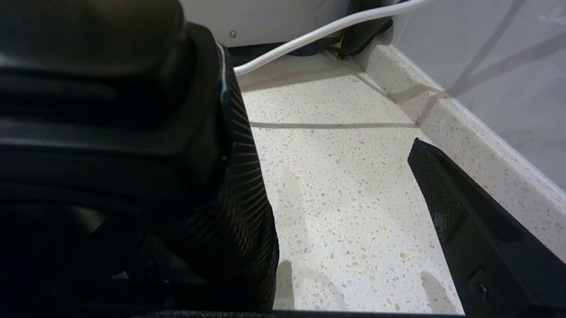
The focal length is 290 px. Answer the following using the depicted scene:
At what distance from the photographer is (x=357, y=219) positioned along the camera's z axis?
0.247 meters

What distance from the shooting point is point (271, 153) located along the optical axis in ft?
0.912

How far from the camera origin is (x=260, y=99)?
0.320 metres

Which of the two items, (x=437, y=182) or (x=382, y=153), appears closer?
(x=437, y=182)

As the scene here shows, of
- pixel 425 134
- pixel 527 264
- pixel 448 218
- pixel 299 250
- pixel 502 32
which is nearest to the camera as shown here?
pixel 527 264

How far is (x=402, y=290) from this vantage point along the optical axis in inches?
8.29

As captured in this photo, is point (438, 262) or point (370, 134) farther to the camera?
point (370, 134)

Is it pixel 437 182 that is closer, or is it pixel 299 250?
pixel 437 182

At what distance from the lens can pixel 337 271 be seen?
0.212 metres

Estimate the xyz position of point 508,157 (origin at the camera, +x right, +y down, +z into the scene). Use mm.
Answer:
(210, -3, 266)

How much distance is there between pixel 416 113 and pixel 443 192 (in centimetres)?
28.7

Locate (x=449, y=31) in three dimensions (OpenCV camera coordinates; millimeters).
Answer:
(175, -138, 302)

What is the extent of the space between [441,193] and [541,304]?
0.034m

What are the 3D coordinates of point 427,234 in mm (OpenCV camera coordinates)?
(124, 65, 248)

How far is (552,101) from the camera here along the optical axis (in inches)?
9.22

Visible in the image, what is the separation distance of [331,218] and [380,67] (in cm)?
23.9

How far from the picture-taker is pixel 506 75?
0.262m

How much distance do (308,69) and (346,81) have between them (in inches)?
2.11

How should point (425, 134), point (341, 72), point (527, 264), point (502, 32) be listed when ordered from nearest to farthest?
point (527, 264) → point (502, 32) → point (425, 134) → point (341, 72)

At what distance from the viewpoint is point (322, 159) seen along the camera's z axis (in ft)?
0.941

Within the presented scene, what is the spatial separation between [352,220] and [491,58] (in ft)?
0.676

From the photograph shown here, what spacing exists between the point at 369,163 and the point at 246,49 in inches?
7.70

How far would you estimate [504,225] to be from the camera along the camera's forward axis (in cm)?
7.0
